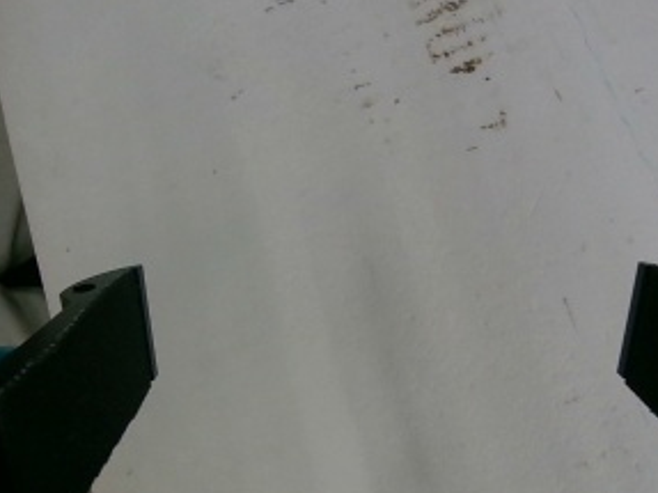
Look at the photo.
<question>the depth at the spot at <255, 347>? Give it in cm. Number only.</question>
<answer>23.8</answer>
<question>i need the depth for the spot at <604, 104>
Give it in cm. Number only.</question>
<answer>24.6</answer>
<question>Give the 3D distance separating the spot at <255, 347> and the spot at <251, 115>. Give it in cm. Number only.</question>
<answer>11.7</answer>
